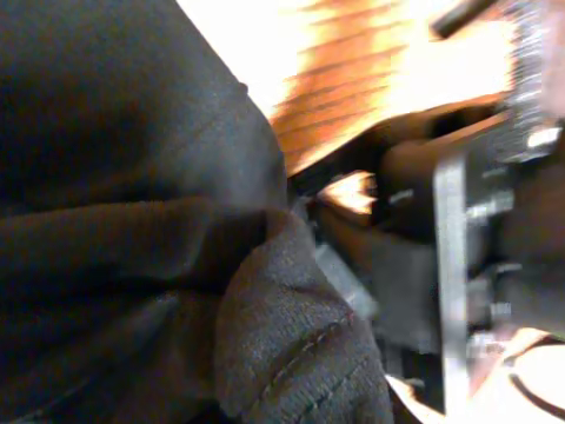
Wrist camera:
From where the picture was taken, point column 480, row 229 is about 0.07 m away.
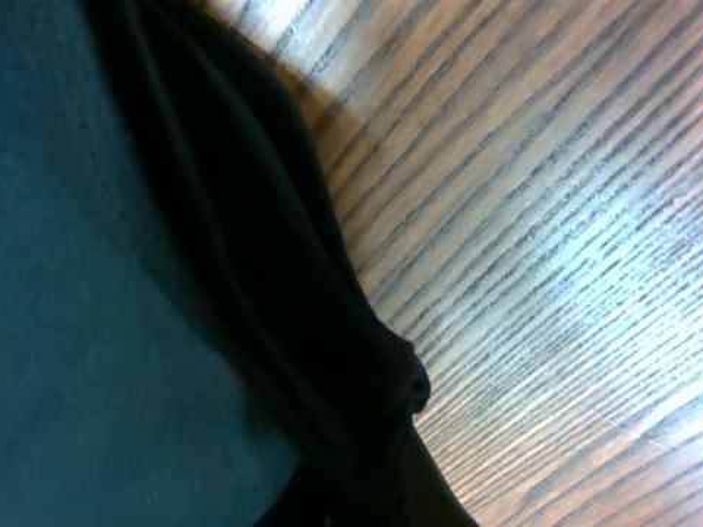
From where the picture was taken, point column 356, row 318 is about 0.13 m away.
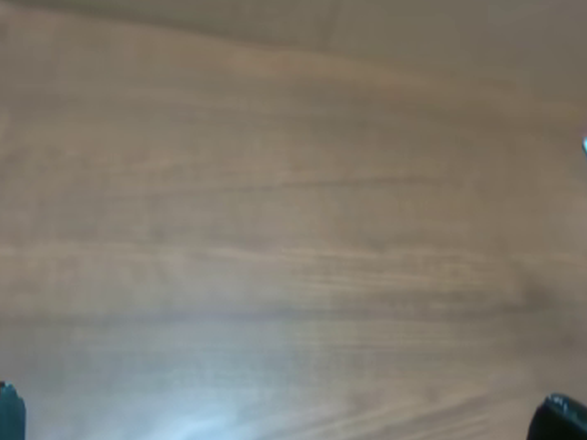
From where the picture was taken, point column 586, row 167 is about 0.85 m away.
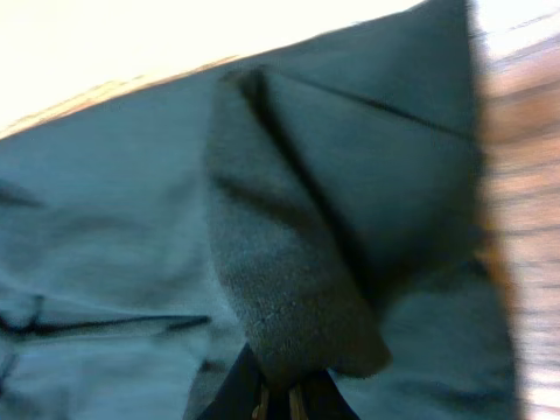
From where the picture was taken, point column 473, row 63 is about 0.11 m away.
